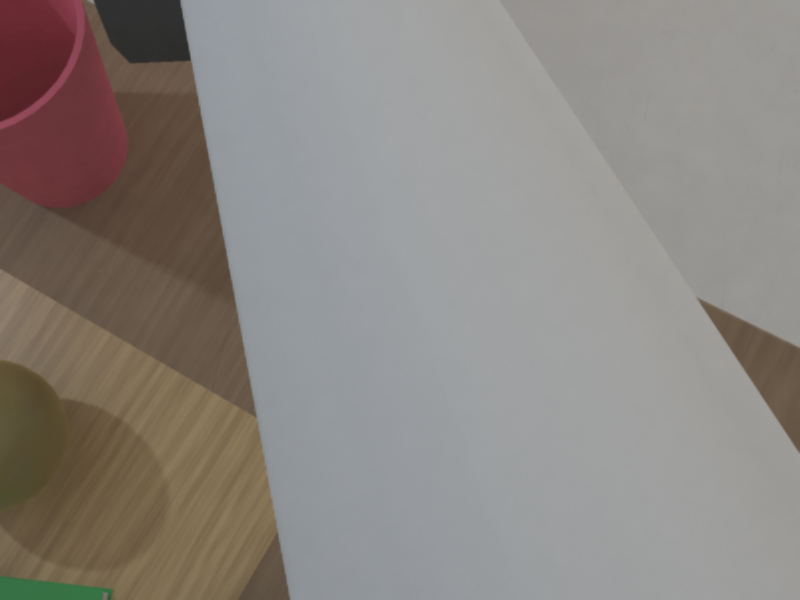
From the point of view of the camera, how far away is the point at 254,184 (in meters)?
0.18

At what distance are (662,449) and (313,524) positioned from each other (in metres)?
0.05

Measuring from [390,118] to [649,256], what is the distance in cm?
5.0

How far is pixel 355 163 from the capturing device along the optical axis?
16.4cm

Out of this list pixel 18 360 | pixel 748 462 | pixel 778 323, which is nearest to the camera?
pixel 748 462

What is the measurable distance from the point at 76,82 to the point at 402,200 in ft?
0.93

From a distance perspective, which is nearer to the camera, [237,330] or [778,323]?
[237,330]

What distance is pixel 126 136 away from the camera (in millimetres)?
497

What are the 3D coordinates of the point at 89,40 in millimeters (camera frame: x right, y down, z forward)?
(-127, -106, 401)

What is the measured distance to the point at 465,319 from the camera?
13.6 centimetres

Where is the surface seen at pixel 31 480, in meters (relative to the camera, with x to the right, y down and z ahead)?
(-0.155, 0.076, 0.413)

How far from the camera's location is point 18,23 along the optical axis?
451 mm

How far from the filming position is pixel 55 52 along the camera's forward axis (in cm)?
47.1

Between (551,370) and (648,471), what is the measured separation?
0.062 ft

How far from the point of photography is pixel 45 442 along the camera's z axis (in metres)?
0.41

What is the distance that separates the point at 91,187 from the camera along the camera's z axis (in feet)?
1.57

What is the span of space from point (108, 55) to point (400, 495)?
0.45m

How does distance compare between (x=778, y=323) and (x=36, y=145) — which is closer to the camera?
(x=36, y=145)

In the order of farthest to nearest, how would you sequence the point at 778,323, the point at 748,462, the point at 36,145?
1. the point at 778,323
2. the point at 36,145
3. the point at 748,462

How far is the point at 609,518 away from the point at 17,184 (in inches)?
15.70

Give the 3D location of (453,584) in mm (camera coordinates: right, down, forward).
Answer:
(6, 33, 113)

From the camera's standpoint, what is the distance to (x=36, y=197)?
472 mm
